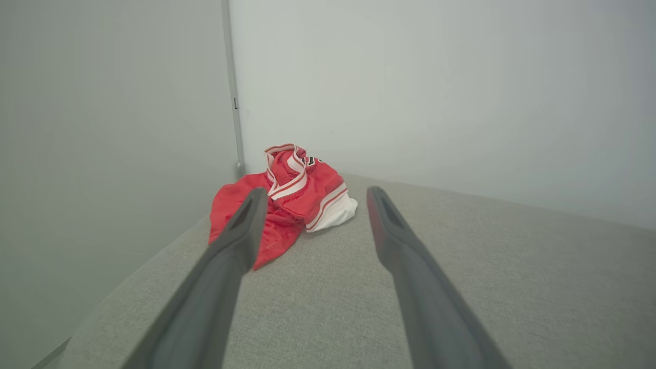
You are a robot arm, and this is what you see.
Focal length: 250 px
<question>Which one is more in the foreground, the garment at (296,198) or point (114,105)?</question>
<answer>the garment at (296,198)</answer>
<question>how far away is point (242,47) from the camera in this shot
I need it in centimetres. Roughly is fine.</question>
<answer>76 centimetres</answer>
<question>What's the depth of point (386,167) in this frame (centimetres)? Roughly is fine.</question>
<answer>76 centimetres</answer>
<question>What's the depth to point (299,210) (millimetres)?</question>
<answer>335 millimetres</answer>
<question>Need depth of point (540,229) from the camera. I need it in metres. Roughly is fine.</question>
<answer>0.38 metres</answer>
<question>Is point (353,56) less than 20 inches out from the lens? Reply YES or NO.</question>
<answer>NO</answer>
